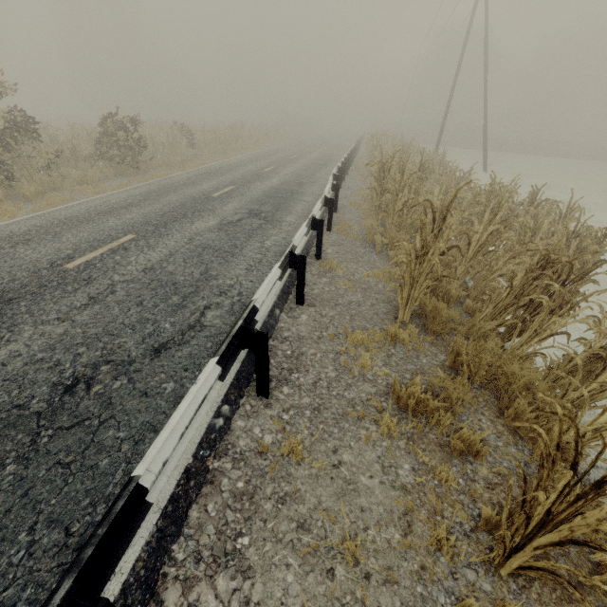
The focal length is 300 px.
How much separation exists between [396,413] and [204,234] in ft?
18.8

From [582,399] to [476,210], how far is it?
5548 millimetres

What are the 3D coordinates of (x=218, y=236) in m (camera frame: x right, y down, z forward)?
(-1.97, -1.55, 7.05)

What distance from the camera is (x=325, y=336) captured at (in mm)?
4465

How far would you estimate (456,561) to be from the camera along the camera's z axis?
2242 mm

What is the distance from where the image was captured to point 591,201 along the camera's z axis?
56.7 feet

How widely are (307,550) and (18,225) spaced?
9.24m

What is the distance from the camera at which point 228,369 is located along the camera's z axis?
2834 mm

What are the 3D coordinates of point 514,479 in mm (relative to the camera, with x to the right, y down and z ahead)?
(1945, 1621, 2797)

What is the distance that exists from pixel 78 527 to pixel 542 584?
3.33 metres

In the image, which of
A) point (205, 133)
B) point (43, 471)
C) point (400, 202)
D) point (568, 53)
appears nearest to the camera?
point (43, 471)

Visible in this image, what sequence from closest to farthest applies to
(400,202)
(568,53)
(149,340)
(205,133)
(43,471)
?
(43,471) < (149,340) < (400,202) < (205,133) < (568,53)

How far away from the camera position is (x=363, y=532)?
2371 millimetres

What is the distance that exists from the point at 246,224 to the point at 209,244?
5.39 ft

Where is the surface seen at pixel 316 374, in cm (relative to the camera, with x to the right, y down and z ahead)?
(16, 88, 380)

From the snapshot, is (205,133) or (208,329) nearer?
(208,329)

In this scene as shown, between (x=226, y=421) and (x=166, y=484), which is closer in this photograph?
(x=166, y=484)

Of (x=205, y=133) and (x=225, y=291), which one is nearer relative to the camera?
(x=225, y=291)

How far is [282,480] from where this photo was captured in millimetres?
2680

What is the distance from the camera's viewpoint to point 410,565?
221 cm

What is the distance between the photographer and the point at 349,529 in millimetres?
2385

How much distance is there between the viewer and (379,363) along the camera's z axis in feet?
13.2
